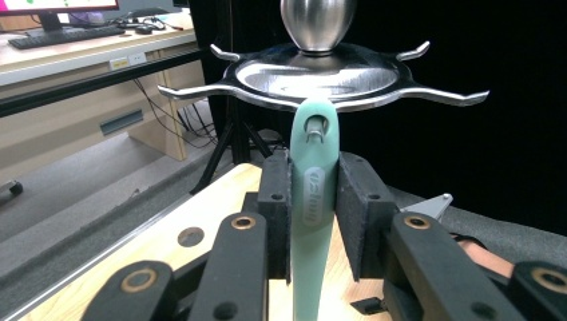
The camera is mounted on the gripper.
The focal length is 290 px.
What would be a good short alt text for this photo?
Black gripper holding a mint-green handle

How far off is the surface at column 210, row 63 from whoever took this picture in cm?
153.4

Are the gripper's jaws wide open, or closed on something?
Closed on something

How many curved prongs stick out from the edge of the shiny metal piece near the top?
There are four curved prongs.

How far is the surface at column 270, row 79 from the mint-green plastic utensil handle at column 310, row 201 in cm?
5.1

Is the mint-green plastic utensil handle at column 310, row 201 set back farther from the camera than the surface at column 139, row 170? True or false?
false

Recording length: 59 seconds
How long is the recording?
The recording is 59 seconds long.

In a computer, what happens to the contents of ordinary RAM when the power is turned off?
The contents are lost, because ordinary RAM needs power to keep its data.

